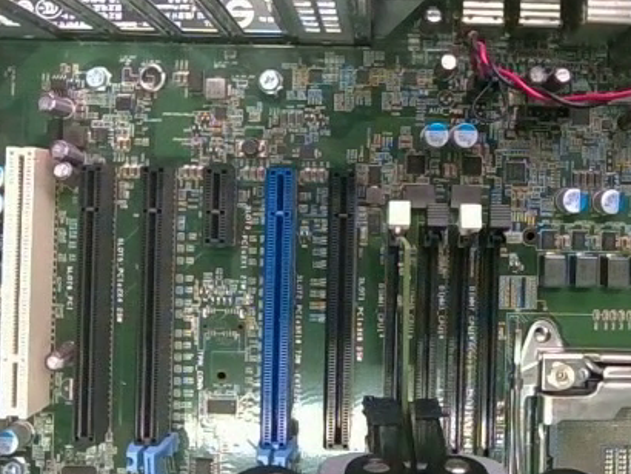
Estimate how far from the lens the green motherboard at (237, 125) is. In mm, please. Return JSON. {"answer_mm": 206}
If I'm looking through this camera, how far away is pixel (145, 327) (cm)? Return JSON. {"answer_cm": 21.0}
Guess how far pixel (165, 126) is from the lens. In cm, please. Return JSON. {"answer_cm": 20.8}
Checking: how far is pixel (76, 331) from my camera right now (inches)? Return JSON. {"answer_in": 8.4}
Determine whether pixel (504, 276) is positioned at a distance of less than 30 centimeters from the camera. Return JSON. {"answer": true}
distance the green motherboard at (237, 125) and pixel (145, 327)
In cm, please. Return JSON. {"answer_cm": 7.4}
